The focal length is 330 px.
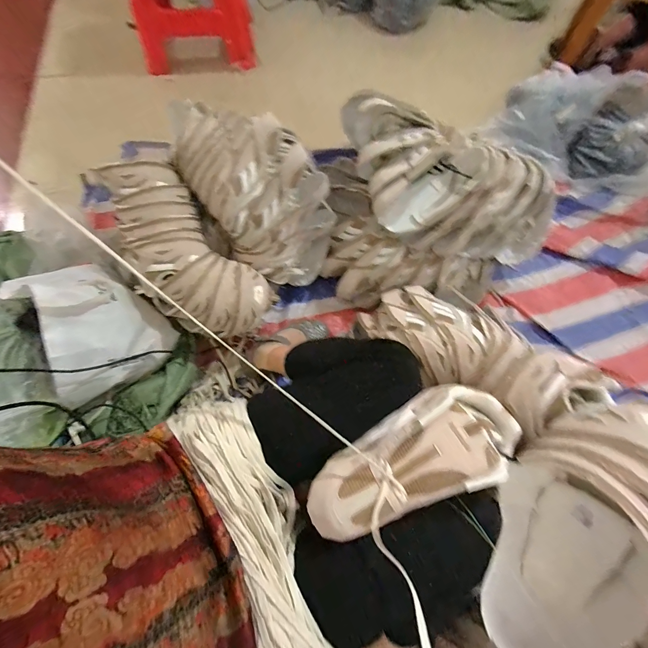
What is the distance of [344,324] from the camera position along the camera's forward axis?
844mm

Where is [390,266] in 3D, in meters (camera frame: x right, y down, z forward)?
(0.152, -0.133, 0.766)

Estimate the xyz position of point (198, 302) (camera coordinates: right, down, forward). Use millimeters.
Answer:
(-249, -42, 649)

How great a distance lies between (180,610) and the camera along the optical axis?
0.242 meters

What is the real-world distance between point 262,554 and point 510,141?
3.698ft

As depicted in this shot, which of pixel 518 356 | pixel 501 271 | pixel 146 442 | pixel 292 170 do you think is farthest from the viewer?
pixel 501 271

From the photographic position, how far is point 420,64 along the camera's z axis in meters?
1.462

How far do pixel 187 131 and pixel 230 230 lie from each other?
20.7 centimetres

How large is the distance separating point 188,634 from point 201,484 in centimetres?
12.9

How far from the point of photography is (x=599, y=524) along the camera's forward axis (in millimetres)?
381

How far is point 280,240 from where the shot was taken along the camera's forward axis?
2.292ft

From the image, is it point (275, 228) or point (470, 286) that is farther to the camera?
point (470, 286)

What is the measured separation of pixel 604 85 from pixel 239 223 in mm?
1195

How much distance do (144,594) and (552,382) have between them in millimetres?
487

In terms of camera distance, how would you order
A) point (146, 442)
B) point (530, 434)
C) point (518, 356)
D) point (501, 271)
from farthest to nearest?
point (501, 271), point (518, 356), point (530, 434), point (146, 442)

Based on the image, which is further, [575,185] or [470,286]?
[575,185]

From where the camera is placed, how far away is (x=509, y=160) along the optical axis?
65.8cm

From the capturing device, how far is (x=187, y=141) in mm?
679

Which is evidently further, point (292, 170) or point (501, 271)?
point (501, 271)

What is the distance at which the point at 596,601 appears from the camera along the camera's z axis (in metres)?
0.356

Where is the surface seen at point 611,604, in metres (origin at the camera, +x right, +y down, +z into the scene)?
(0.304, 0.296, 0.347)

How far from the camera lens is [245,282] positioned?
26.33 inches

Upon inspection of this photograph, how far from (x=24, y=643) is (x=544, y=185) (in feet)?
3.004
